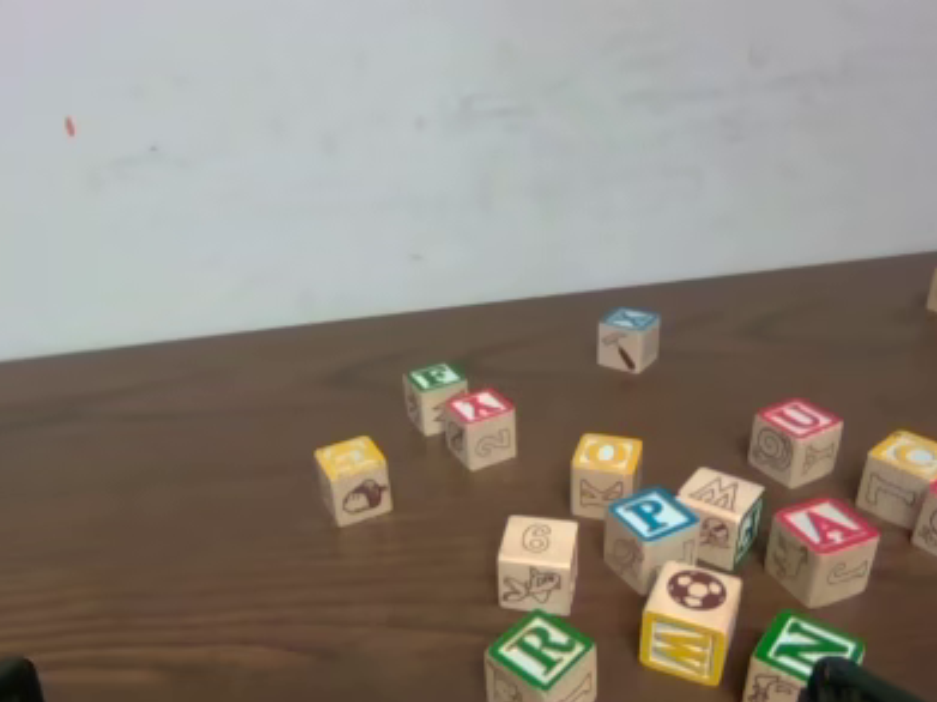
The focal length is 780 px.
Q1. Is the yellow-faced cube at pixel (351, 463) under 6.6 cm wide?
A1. Yes.

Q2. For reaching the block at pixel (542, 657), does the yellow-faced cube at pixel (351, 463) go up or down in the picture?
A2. Down.

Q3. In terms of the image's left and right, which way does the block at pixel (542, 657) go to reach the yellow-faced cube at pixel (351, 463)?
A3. Left.

